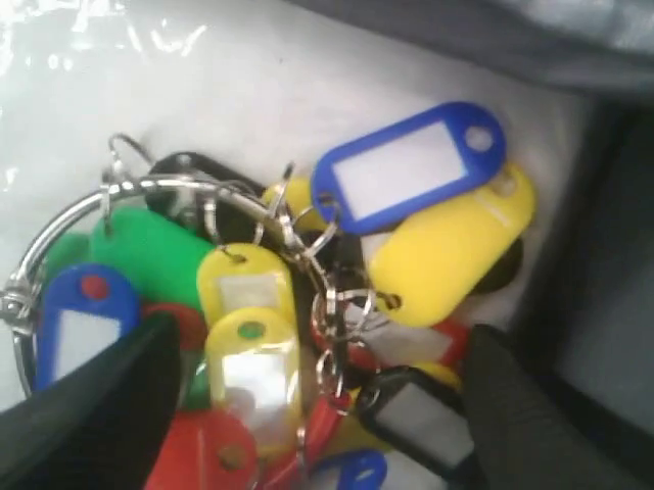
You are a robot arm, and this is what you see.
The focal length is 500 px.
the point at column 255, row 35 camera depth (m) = 0.12
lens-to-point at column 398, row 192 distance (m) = 0.11
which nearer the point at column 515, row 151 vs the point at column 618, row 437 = point at column 618, row 437
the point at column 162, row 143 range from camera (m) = 0.12
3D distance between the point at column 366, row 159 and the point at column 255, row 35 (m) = 0.04
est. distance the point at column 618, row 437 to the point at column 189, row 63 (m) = 0.11
